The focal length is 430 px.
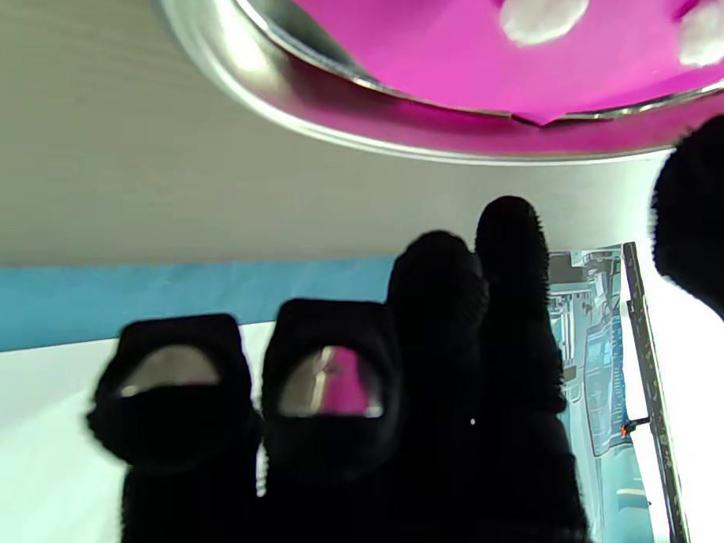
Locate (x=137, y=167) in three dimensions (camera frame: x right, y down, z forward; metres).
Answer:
(-0.093, -0.043, 0.183)

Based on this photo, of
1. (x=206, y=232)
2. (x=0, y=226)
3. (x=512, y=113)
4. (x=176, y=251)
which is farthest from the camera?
(x=176, y=251)

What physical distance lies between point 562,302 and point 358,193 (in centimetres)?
79.6

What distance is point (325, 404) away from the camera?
0.231ft

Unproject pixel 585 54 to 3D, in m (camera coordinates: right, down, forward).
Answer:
(0.068, -0.066, 0.127)

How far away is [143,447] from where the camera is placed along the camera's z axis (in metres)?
0.07

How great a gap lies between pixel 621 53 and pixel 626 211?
0.40 m

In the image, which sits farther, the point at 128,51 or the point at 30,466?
the point at 30,466

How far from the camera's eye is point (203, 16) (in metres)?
0.07

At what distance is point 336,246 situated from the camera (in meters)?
0.43

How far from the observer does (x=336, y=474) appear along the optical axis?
71 millimetres

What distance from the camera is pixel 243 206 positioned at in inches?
10.20

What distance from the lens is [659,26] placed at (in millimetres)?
117

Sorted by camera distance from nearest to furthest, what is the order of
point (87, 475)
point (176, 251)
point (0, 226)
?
point (0, 226)
point (176, 251)
point (87, 475)

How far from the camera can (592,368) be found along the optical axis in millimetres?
974

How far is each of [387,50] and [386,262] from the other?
0.53 m

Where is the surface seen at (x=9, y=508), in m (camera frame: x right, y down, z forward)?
(-0.300, 0.202, 0.377)

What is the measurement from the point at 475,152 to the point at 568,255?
2.882 feet

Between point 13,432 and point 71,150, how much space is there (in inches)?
13.77

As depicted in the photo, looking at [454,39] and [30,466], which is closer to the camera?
[454,39]

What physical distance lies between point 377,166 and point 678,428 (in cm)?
192.7

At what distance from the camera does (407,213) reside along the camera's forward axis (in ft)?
1.10

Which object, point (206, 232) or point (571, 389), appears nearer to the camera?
point (206, 232)
